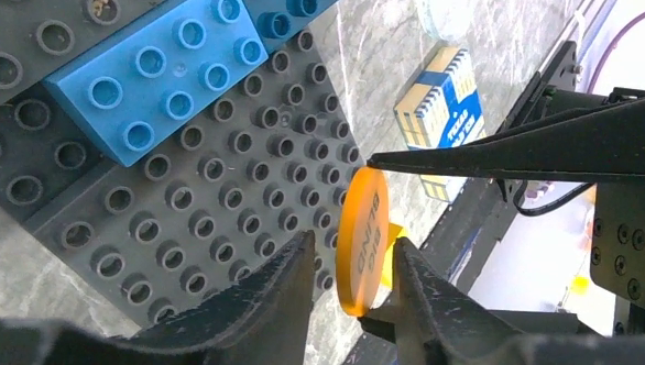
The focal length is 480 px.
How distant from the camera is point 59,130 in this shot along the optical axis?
0.152 metres

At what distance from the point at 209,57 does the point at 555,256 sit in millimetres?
674

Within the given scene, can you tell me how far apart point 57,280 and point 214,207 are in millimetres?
58

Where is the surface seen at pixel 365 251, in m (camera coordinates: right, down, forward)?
(0.014, 0.021, 0.148)

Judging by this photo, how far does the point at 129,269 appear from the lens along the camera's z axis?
0.561 ft

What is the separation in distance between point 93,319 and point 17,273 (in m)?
0.034

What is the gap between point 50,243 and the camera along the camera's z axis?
0.492ft

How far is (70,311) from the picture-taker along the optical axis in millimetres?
182

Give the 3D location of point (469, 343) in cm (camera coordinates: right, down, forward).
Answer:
(2.2, 2.4, 6.7)

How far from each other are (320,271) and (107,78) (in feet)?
0.474

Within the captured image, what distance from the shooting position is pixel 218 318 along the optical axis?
0.083 meters

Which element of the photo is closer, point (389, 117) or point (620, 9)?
point (389, 117)

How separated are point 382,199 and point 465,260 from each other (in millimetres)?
297

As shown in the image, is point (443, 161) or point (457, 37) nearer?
point (443, 161)

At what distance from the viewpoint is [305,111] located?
8.38 inches

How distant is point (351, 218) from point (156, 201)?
0.246ft

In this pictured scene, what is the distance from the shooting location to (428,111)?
28.9 cm

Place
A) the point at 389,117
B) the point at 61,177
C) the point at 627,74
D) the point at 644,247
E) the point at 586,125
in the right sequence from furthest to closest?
1. the point at 627,74
2. the point at 389,117
3. the point at 61,177
4. the point at 644,247
5. the point at 586,125

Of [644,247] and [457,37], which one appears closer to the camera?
[644,247]

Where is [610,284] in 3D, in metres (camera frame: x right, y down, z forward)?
(0.093, 0.033, 0.144)

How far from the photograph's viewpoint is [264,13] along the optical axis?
0.175m

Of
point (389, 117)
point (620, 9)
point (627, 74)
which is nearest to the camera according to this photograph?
point (389, 117)

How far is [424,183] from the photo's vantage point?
343 mm
